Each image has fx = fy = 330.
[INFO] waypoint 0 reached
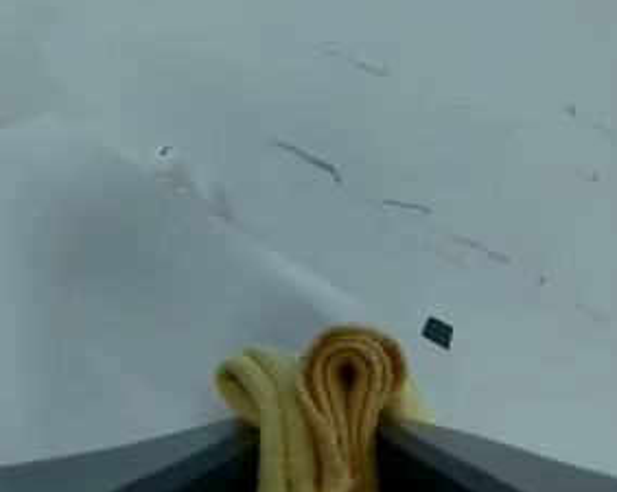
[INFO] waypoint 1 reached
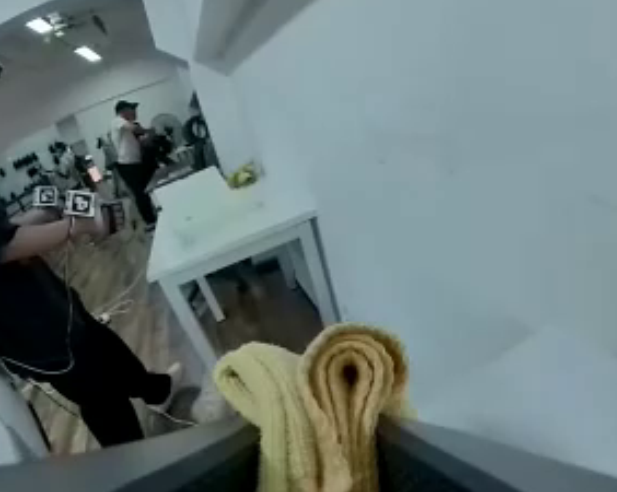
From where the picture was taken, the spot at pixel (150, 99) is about 181.2 in away.
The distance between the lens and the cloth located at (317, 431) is 3.2 in.
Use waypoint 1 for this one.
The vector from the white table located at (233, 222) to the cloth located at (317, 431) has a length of 47.9 in.
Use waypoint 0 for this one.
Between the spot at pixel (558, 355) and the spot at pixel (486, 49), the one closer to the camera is the spot at pixel (486, 49).
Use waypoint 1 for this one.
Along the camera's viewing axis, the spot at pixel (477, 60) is 12.7 in out.
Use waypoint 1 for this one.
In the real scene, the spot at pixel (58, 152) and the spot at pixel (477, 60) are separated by 236.1 in, point to point.
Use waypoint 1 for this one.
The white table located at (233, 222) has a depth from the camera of 49.4 in.
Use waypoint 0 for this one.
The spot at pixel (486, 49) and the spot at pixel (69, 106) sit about 25.3 in from each other.
